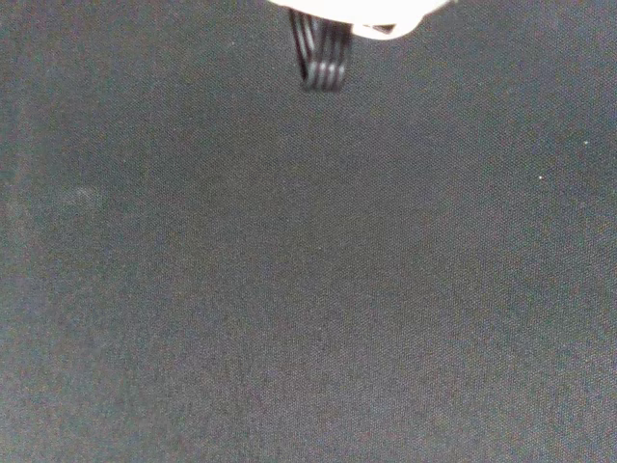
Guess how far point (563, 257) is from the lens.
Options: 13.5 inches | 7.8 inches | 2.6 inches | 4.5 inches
7.8 inches

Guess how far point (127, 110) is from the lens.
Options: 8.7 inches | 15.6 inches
8.7 inches

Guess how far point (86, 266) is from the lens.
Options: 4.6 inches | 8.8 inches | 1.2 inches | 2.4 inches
8.8 inches

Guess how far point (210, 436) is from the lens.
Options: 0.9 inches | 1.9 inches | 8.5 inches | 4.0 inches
8.5 inches

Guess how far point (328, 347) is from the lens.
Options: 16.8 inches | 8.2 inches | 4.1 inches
8.2 inches

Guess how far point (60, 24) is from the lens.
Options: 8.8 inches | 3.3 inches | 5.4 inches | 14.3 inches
8.8 inches

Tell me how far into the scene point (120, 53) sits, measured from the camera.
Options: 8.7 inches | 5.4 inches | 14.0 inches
8.7 inches

